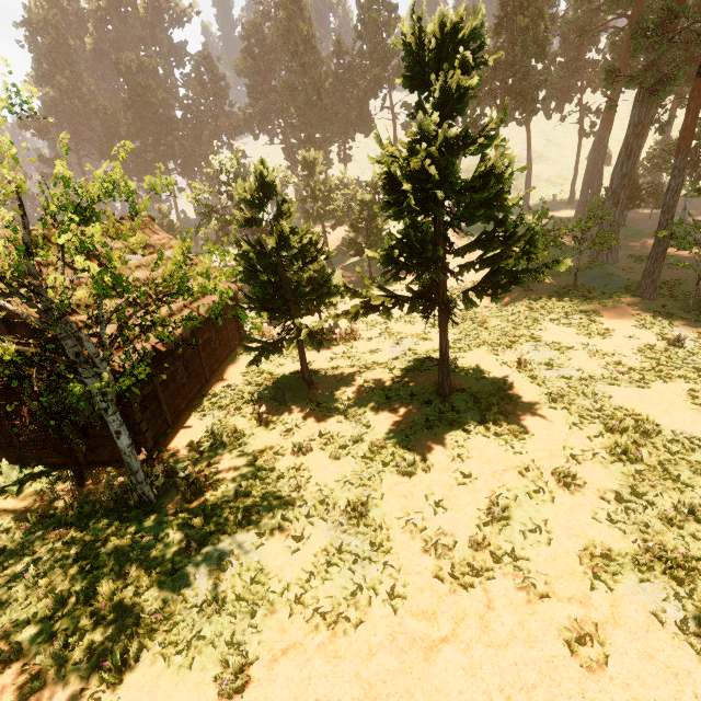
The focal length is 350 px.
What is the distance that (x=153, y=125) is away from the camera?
56562 mm

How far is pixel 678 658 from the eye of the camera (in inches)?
235

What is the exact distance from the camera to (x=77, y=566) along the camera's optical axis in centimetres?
884

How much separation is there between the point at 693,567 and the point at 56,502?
1665cm

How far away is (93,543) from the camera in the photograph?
30.9ft

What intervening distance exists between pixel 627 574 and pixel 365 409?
8.52 metres

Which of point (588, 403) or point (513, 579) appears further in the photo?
point (588, 403)

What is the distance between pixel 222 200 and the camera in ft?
246

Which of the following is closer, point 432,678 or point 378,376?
point 432,678

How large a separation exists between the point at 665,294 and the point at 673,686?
906 inches

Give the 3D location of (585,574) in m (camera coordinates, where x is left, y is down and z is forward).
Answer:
(-4.92, 4.69, 7.34)

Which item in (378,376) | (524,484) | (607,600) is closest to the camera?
(607,600)

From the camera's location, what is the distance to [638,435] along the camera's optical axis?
10.2m

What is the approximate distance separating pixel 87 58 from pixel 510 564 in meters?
104

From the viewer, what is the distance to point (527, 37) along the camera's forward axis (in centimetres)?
3216

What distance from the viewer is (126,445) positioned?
9.66m

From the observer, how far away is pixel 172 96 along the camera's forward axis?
60.6 metres

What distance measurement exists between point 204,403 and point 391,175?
12.3m

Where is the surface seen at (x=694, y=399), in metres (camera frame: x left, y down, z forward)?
(-11.66, 1.65, 11.86)

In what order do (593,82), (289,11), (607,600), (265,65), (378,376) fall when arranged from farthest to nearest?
(265,65) → (289,11) → (593,82) → (378,376) → (607,600)

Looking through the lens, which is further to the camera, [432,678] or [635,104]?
[635,104]

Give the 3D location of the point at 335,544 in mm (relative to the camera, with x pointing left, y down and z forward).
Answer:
(373, 4906, 8844)

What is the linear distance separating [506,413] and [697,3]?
4623cm
